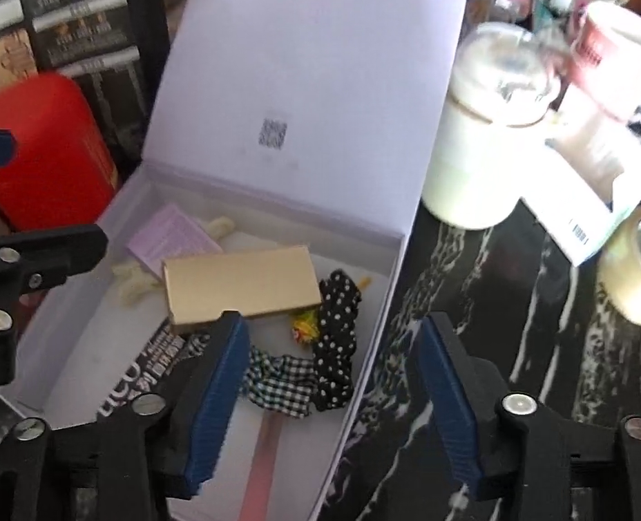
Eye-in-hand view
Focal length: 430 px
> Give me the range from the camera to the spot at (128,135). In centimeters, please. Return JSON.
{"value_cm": 33.9}
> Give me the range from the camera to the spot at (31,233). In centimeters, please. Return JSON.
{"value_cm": 11.2}
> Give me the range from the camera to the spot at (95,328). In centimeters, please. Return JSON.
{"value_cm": 30.5}
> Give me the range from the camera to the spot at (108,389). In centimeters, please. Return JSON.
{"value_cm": 28.1}
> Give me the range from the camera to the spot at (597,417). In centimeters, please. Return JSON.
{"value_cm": 26.2}
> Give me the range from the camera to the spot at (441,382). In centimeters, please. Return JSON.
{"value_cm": 9.9}
